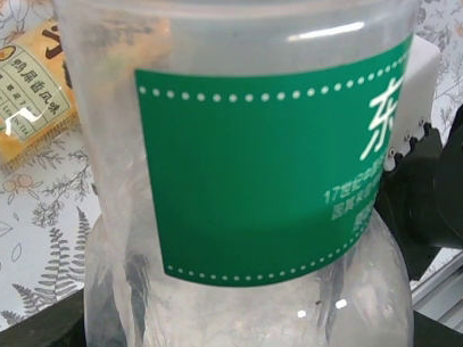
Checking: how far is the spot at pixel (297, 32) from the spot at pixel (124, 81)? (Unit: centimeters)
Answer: roughly 2.7 cm
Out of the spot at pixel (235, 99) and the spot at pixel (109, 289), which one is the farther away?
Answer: the spot at pixel (109, 289)
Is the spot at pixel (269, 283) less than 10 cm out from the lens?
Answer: yes
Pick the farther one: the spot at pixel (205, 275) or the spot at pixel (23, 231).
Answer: the spot at pixel (23, 231)
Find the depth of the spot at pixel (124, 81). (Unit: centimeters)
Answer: roughly 6.9 cm
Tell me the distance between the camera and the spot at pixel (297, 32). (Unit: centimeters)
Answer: roughly 6.5 cm
